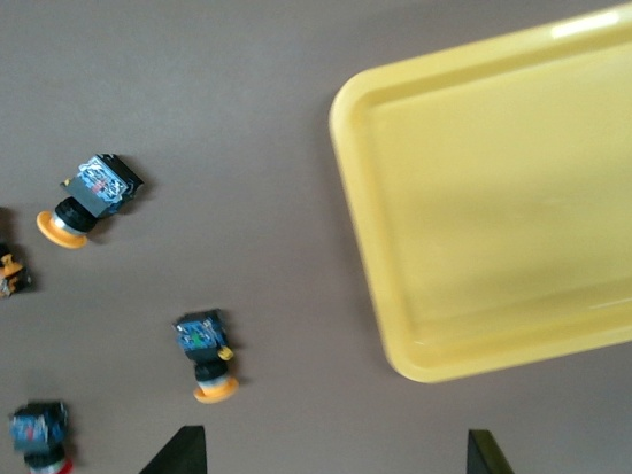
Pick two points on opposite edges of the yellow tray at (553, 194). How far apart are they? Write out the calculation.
Real size ≈ 26.6 cm
Edges: (524, 30), (594, 348)
Size in the image = √((594 - 524)² + (348 - 30)²) = 326 px
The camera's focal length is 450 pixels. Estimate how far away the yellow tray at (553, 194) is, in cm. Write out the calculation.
Distance from the camera = focal length · real size / size in the image = 450 · 26.6 / 326 = 36.7 cm
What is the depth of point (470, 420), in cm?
44.6
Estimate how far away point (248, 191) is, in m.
0.374
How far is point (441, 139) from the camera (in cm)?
36.1
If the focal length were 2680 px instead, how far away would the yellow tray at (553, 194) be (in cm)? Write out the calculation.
Distance from the camera = focal length · real size / size in the image = 2680 · 26.6 / 326 = 218.7 cm
